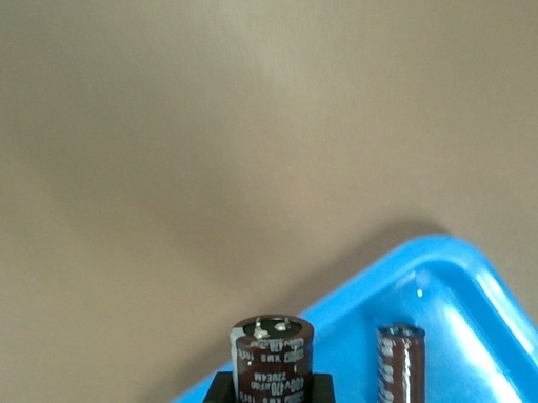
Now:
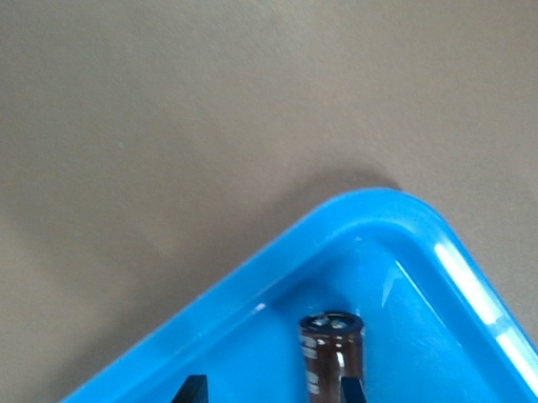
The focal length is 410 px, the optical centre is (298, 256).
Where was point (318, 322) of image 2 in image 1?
[391, 330]
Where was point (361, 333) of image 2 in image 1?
[424, 338]
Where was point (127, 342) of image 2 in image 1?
hidden
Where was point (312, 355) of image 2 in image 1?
[388, 353]
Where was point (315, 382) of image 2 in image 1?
[390, 373]
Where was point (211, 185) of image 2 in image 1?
[312, 230]
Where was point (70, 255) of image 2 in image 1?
[203, 277]
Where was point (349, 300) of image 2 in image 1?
[411, 316]
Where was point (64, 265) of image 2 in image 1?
[198, 285]
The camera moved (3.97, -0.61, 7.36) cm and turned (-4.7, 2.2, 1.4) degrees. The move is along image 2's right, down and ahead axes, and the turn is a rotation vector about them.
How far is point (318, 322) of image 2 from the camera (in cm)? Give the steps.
In image 1: (391, 330)
Lens distortion: small
With the camera's turn undone = (391, 330) rotated by (4.7, -2.2, -1.4) degrees = (375, 293)
Parallax in x = 375 - 318 = 57 px
Pixels from centre = 375 - 298 = 77 px
Depth = (focal length × move right - pixels from centre × move ahead) / parallax = (410 × 3.97 - 77 × 7.36) / 57 = (1627.7 - 566.72) / 57 = 1060.98 / 57 = 18.6 cm
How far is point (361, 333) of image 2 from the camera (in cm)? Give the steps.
In image 1: (424, 338)
Lens distortion: small
With the camera's turn undone = (424, 338) rotated by (4.7, -2.2, -1.4) degrees = (407, 300)
Parallax in x = 407 - 361 = 46 px
Pixels from centre = 407 - 298 = 109 px
Depth = (focal length × move right - pixels from centre × move ahead) / parallax = (410 × 3.97 - 109 × 7.36) / 46 = (1627.7 - 802.24) / 46 = 825.46 / 46 = 17.9 cm
